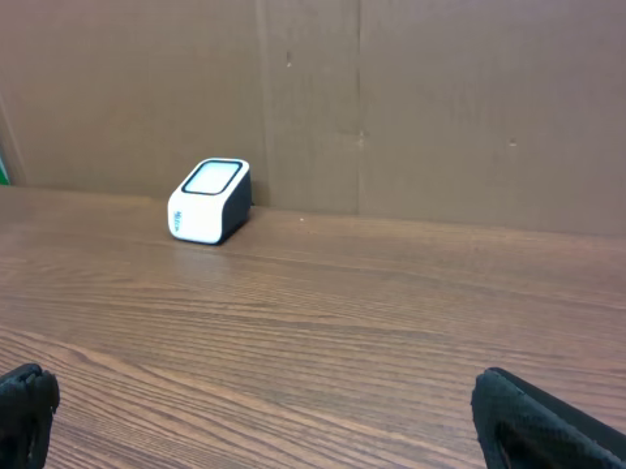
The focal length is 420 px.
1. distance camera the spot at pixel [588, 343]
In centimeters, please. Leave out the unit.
38.4
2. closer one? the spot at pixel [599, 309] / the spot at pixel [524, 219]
spot at pixel [599, 309]
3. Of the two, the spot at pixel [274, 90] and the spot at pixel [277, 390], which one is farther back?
spot at pixel [274, 90]
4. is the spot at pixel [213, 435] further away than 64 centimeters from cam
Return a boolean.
False
